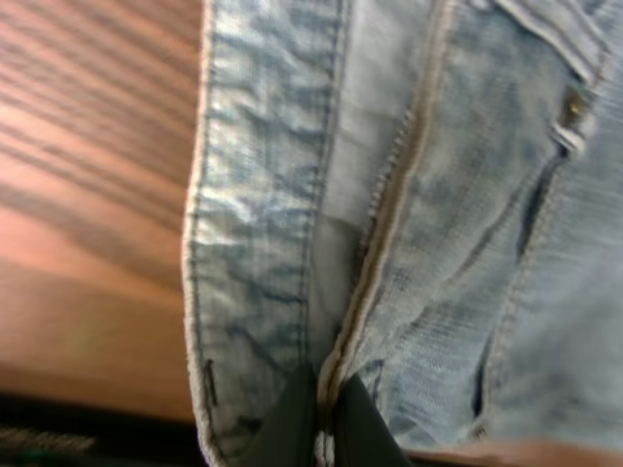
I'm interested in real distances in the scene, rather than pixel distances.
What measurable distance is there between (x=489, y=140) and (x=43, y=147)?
0.160m

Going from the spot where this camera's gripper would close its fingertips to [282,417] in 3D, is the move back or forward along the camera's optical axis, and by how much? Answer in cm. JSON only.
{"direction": "back", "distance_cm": 2.7}

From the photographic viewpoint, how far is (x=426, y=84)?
14.8 cm

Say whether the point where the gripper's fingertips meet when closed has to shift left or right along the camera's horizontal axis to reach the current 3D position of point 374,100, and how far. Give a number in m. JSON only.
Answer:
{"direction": "right", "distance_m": 0.019}

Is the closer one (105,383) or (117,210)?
(117,210)

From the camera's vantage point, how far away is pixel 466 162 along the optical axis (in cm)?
16.1

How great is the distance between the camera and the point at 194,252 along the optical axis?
164mm

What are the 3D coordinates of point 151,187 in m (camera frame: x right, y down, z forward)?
(-0.060, -0.017, 0.159)

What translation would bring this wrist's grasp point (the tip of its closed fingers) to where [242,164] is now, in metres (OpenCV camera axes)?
(-0.028, -0.059, 0.057)

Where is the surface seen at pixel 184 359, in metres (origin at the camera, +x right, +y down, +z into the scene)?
(-0.064, 0.064, 0.216)

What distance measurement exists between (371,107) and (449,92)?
2.9cm

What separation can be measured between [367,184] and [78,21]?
0.349 feet

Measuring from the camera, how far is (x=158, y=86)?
0.139 metres

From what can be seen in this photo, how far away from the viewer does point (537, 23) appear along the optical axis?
144 mm

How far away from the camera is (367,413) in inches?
2.71

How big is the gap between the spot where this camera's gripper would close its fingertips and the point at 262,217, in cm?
7.9

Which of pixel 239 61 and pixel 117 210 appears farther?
pixel 117 210

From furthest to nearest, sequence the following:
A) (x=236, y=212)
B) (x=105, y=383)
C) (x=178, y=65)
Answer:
(x=105, y=383) > (x=236, y=212) > (x=178, y=65)

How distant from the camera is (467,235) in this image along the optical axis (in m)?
0.174

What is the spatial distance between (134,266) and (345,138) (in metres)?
0.103

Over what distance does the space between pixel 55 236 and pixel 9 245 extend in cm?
1.8

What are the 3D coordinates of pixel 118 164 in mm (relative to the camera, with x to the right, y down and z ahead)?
(-69, -25, 153)

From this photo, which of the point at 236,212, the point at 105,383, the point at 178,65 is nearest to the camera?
the point at 178,65

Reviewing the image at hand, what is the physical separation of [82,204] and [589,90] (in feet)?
0.650

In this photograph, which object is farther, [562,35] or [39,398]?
[39,398]

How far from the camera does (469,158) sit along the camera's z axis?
161 millimetres

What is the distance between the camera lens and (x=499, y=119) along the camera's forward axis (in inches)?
6.15
